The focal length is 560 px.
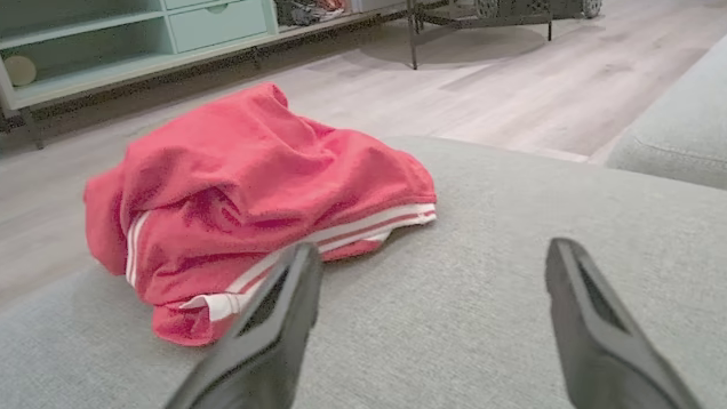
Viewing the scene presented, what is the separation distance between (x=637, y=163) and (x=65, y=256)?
3.665ft

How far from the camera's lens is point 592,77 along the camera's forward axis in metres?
1.81

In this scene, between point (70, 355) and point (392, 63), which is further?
point (392, 63)

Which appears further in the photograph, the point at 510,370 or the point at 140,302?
the point at 140,302

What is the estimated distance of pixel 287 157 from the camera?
355 millimetres

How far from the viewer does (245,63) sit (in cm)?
259.5

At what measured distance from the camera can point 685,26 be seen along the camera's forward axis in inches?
89.39

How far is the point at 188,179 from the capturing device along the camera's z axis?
33.9 cm

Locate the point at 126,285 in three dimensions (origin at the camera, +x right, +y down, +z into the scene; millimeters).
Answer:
(-163, 55, 416)

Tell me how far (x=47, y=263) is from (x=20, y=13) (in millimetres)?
1218

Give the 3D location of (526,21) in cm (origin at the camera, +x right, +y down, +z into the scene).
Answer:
(73.8, -82.8, 246.8)

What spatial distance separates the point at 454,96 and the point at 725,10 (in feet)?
5.40

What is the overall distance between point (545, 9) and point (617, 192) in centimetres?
241.3

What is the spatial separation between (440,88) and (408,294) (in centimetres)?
165.6

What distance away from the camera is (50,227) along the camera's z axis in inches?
53.87

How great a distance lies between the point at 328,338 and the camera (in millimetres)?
317

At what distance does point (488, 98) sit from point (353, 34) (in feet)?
4.30

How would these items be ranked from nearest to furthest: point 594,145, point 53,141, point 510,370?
point 510,370 < point 594,145 < point 53,141

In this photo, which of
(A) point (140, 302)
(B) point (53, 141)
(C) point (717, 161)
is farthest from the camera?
(B) point (53, 141)

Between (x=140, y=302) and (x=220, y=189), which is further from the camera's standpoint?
(x=140, y=302)

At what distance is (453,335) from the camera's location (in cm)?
29.9

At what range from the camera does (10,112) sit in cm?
201.2

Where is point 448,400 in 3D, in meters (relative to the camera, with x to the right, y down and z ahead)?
(0.039, 0.089, 0.264)
